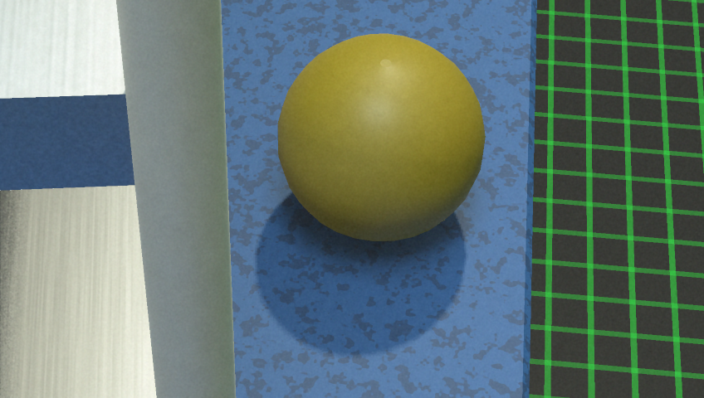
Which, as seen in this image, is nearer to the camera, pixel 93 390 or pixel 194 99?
pixel 194 99

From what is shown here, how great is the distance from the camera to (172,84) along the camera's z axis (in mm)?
194

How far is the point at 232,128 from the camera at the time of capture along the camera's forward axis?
49.2cm

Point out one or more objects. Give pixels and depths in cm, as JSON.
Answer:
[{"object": "ball", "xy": [381, 138], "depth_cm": 42.3}]

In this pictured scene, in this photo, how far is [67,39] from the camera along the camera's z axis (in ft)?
0.69

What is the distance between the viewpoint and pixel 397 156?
0.42 meters

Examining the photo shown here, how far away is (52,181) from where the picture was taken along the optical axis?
214 mm

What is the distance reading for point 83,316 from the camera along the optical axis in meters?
0.42

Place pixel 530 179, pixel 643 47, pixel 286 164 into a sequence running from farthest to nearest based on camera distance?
pixel 643 47
pixel 530 179
pixel 286 164

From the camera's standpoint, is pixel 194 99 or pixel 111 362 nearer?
pixel 194 99

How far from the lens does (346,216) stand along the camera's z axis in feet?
1.43

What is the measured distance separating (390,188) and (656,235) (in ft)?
3.80

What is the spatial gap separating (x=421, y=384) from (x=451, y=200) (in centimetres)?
4.9

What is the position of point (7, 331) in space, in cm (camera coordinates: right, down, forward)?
(-8.8, 3.4, 41.9)

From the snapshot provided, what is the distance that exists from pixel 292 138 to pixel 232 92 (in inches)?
2.78

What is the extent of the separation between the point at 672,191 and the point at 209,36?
1.43 meters

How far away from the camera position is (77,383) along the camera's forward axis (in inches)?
16.12

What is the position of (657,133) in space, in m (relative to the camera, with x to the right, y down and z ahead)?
(0.303, -0.065, 1.638)
